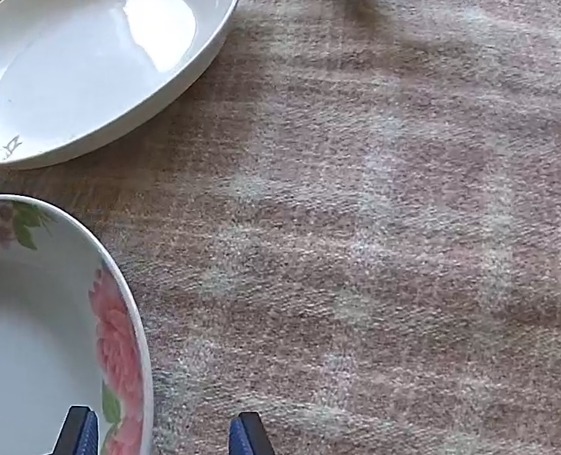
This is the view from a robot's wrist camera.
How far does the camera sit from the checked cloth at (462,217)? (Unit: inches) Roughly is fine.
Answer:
around 7 in
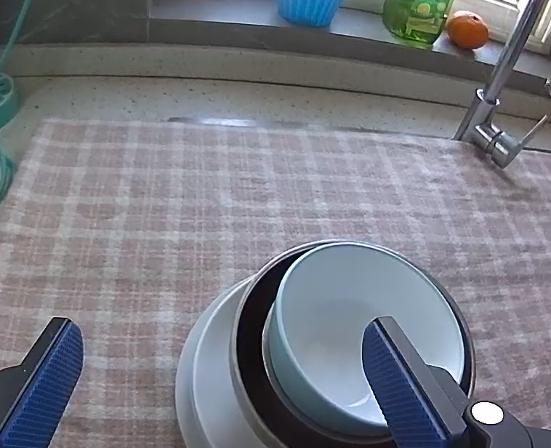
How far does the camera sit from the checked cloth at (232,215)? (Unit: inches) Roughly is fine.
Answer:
around 16 in
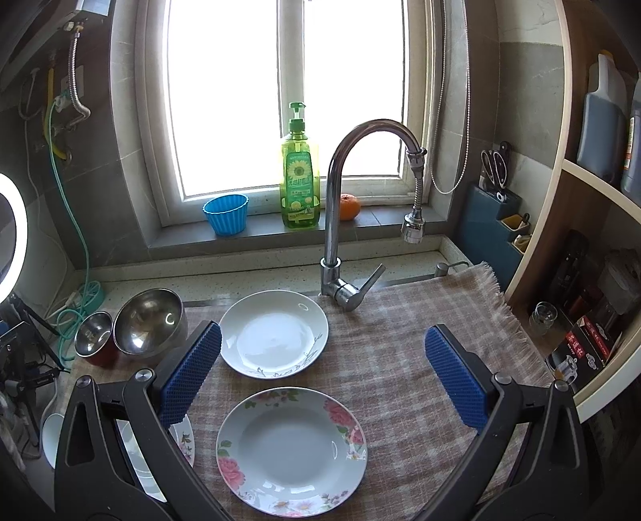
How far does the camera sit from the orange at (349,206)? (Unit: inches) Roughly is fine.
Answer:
around 23 in
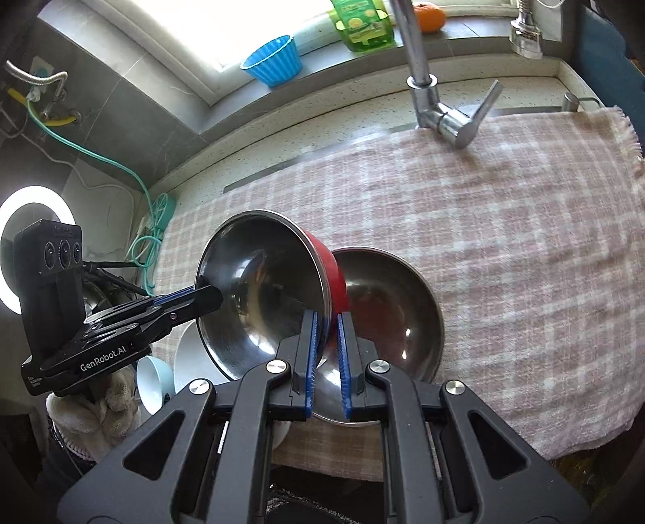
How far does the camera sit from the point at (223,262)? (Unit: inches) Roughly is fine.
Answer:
around 7 in
